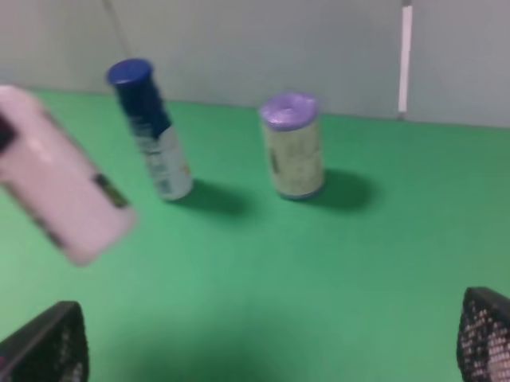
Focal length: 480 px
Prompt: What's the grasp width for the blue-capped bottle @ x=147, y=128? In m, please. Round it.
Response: Somewhere near 0.04 meters.

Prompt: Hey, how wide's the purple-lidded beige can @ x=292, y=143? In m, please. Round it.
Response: I'd estimate 0.06 meters.

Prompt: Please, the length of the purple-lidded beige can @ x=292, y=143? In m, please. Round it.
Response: It measures roughly 0.12 meters.

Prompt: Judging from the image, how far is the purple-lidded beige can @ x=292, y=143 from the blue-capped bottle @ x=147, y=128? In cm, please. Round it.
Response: Best guess: 15 centimeters.

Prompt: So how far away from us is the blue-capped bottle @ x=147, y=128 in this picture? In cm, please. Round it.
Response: I'd say 50 centimeters.

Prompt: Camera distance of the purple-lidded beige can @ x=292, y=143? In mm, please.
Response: The camera is 492 millimeters from the purple-lidded beige can @ x=292, y=143.

